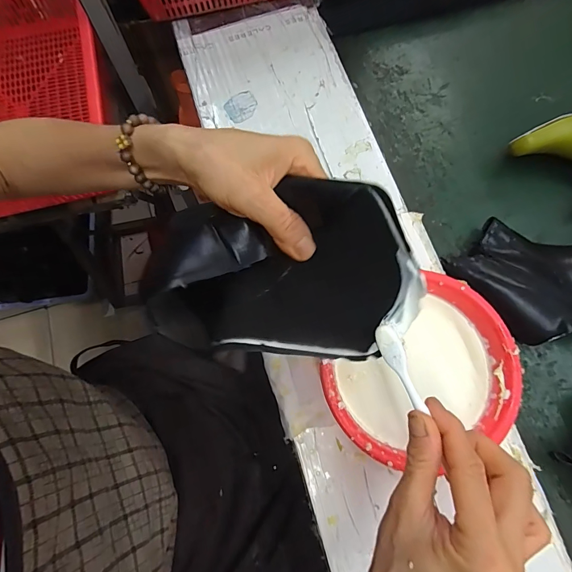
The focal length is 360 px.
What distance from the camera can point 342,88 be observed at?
0.529m

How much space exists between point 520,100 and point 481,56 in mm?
105

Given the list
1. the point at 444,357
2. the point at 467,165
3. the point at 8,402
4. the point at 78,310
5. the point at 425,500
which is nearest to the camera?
the point at 8,402

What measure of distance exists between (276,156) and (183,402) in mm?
314

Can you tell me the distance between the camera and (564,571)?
0.378m

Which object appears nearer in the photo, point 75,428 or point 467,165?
point 75,428

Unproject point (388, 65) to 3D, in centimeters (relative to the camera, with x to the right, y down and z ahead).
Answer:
(17.5, -37.7, 59.2)

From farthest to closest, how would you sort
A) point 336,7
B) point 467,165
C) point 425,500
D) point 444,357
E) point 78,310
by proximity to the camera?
point 78,310 > point 336,7 > point 467,165 > point 444,357 > point 425,500

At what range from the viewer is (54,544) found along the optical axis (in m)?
0.202

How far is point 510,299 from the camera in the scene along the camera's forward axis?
1.414 feet

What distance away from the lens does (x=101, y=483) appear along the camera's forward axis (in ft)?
0.851

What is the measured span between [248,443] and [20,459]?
307mm

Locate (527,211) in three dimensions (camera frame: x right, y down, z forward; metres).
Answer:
(0.359, -0.112, 0.523)

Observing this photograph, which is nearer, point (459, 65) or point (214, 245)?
point (214, 245)

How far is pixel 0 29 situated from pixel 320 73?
0.619 meters

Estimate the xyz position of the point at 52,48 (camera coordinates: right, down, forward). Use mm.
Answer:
(-442, -453, 673)

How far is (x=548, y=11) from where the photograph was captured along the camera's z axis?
0.631 metres

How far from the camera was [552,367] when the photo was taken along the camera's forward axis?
460mm

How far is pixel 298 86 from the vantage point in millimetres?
533

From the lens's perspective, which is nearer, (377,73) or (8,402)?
(8,402)

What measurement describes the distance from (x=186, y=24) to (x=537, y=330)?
68.9cm

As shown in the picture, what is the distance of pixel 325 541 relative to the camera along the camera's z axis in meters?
0.395

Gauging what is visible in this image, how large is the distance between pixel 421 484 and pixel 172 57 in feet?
3.936
